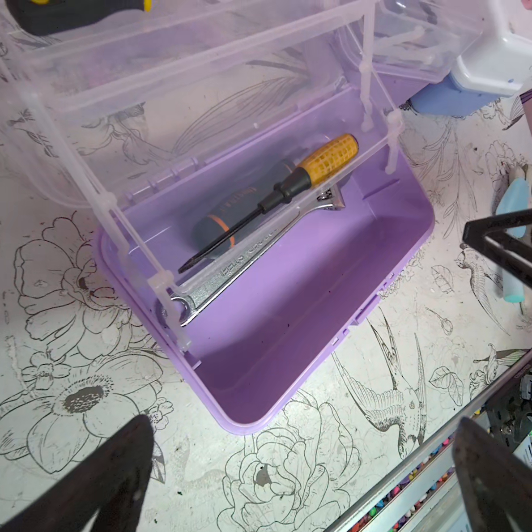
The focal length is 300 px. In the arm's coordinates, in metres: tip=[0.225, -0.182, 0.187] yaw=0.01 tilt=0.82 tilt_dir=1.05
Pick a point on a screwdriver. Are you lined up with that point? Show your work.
Screwdriver: pixel (338, 151)
Going straight down, the gripper lands at: (201, 372)
Error right in the image ≈ 0.077 m
Error up in the image ≈ 0.161 m
Image right, in the arm's axes = (cos(yaw), sin(yaw)) = (cos(0.01), sin(0.01)) = (1.000, 0.010)
Image up, in the arm's axes = (-sin(yaw), cos(yaw)) = (-0.010, 1.000)
Move = error right × image right + error up × image up = 0.077 × (1.000, 0.010) + 0.161 × (-0.010, 1.000) = (0.075, 0.162) m
Goal = tip + move = (0.225, -0.182) + (0.075, 0.162) = (0.300, -0.020) m
Length of the move = √(0.075² + 0.162²) = 0.179 m
Lined up (within 0.02 m)? 0.179 ≥ 0.02, so no
